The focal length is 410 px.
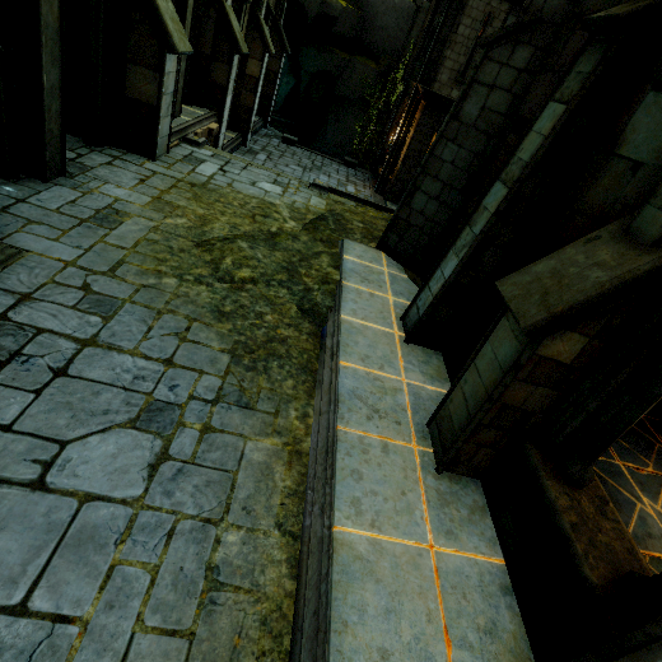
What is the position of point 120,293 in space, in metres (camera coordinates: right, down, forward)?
(-2.83, -0.52, 5.58)

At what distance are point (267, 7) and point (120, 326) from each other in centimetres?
2171

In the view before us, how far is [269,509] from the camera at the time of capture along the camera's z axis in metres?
3.89

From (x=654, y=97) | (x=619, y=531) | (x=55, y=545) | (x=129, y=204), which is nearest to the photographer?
(x=55, y=545)

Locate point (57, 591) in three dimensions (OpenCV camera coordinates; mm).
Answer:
(-1868, 1779, 2979)

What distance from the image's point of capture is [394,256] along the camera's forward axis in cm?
885

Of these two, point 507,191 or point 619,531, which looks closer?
point 619,531

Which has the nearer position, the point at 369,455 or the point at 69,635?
the point at 69,635

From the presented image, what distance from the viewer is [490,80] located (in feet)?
21.8

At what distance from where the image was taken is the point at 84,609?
9.66ft

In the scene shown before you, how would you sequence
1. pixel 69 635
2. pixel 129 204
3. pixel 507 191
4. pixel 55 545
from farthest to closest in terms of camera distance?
pixel 129 204
pixel 507 191
pixel 55 545
pixel 69 635

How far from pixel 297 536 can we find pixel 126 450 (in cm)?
176

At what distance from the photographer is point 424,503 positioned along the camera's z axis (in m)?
4.12

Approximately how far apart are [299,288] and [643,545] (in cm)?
552

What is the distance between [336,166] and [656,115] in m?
21.9

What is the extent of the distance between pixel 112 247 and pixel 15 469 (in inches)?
151

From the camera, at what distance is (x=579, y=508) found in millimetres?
3495

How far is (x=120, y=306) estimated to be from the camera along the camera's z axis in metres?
5.39

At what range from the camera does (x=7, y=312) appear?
4.72 m

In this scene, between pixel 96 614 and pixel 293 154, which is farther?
pixel 293 154

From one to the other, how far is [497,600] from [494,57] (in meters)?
7.64

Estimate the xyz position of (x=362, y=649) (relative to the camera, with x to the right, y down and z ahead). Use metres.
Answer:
(0.23, 2.24, 2.99)

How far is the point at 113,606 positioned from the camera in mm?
3001
